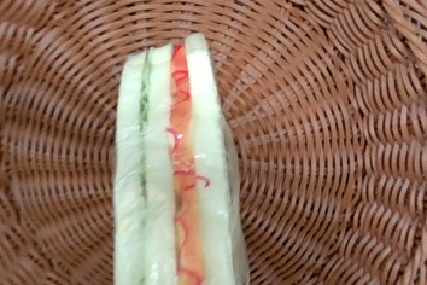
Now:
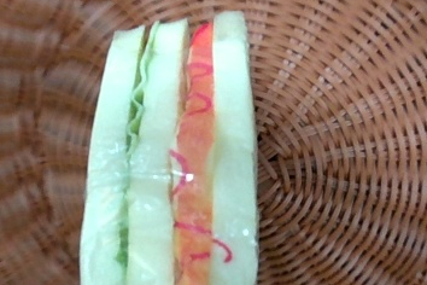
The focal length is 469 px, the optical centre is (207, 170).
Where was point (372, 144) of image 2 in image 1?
[283, 130]
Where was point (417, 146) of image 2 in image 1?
[320, 130]
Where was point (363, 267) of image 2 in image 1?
[288, 233]
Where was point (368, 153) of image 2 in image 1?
[281, 138]
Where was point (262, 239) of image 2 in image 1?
hidden
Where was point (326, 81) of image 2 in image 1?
[242, 82]
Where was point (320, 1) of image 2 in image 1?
[232, 19]
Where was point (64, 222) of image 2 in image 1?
[30, 222]
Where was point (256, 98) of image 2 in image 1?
hidden
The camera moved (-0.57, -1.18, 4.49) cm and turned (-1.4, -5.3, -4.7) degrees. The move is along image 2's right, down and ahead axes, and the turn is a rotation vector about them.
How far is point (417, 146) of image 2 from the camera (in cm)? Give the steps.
Same point in image 1: (320, 130)
Lens distortion: small
Corrected for the turn = (320, 130) rotated by (1.4, 5.3, 4.7) degrees = (371, 129)
Parallax in x = 371 - 417 = -46 px
Pixels from centre = 371 - 207 = 164 px
Depth = (focal length × move right - pixels from centre × move ahead) / parallax = (469 × (-0.57) - 164 × 4.49) / (-46) = (-267.33 - 736.36) / (-46) = -1003.69 / (-46) = 21.8 cm
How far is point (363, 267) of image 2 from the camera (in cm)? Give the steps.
Same point in image 1: (288, 233)
Lens distortion: small
Corrected for the turn = (288, 233) rotated by (1.4, 5.3, 4.7) degrees = (328, 231)
Parallax in y = 231 - 267 = -36 px
Pixels from centre = 231 - 170 = 61 px
Depth = (focal length × move down - pixels from centre × move ahead) / parallax = (469 × (-1.18) - 61 × 4.49) / (-36) = (-553.42 - 273.89) / (-36) = -827.31 / (-36) = 23.0 cm
